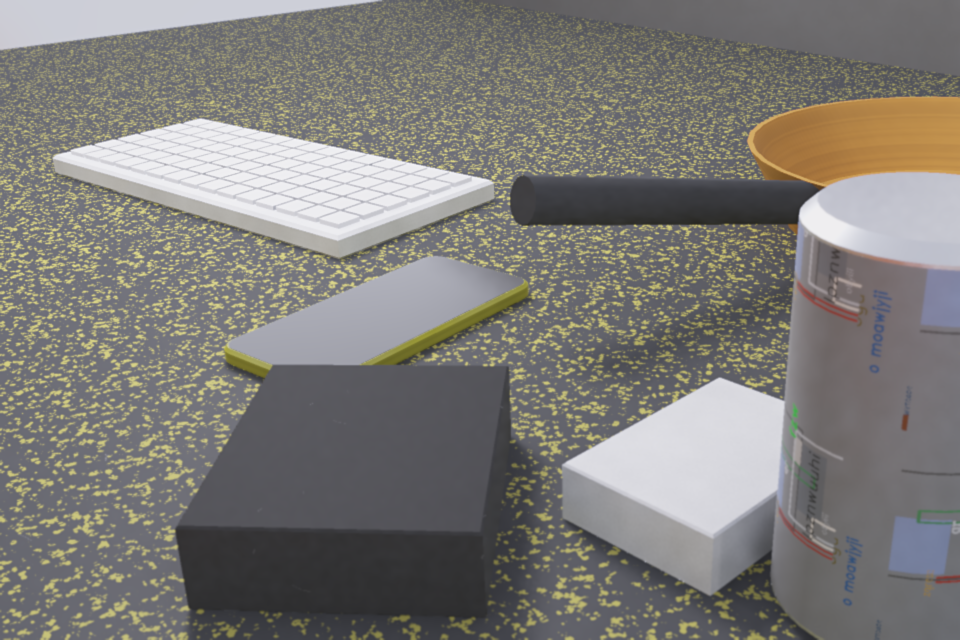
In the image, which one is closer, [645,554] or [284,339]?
[645,554]

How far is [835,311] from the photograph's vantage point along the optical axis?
0.27 metres

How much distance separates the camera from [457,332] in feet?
1.69

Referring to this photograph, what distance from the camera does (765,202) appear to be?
540mm

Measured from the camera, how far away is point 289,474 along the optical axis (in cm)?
35.0

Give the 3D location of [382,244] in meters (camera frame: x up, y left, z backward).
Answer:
(0.043, 0.055, -0.634)

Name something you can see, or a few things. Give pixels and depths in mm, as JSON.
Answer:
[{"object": "box", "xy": [686, 485], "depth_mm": 350}, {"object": "keyboard", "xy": [277, 185], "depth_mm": 691}]

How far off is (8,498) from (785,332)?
32.9 centimetres

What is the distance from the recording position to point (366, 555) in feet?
1.06

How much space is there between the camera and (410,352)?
492 mm

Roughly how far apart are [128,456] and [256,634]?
12.6 centimetres

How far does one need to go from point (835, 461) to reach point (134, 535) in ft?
0.75

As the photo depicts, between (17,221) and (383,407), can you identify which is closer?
(383,407)

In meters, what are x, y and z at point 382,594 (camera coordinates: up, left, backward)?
(-0.081, 0.029, -0.328)

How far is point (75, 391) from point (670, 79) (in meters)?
0.69

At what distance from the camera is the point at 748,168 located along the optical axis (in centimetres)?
74.6

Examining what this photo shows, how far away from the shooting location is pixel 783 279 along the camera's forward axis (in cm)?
56.3

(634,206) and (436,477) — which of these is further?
(634,206)
